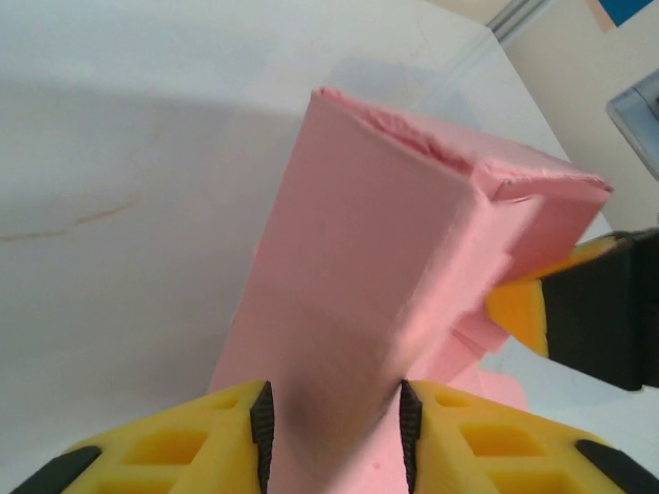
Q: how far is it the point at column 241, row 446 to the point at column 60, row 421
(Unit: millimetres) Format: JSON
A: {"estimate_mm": 119}
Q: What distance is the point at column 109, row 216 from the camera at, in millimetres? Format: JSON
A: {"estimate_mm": 190}
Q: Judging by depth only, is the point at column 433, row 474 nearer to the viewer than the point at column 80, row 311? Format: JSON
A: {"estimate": true}
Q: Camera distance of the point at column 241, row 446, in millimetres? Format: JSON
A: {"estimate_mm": 67}
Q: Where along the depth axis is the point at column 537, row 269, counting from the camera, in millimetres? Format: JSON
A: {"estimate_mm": 202}
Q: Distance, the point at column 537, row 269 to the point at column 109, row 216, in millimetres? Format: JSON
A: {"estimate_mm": 205}
